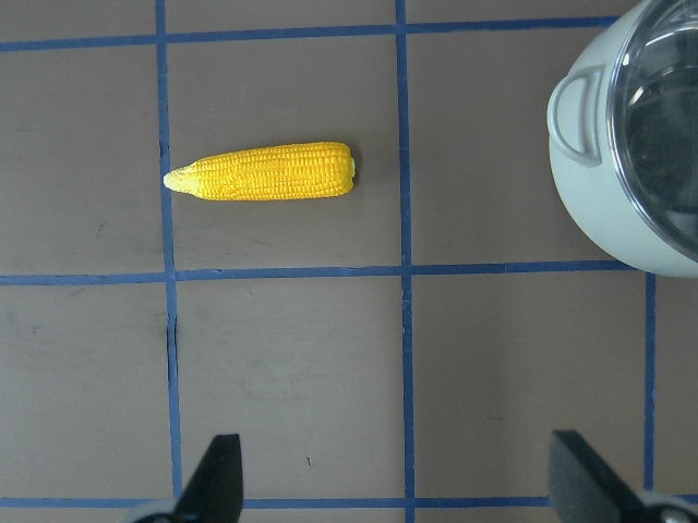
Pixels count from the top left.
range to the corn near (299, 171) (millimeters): 461
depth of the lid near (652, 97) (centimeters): 45
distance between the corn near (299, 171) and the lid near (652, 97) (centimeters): 32
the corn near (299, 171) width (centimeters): 5
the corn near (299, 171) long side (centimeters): 18
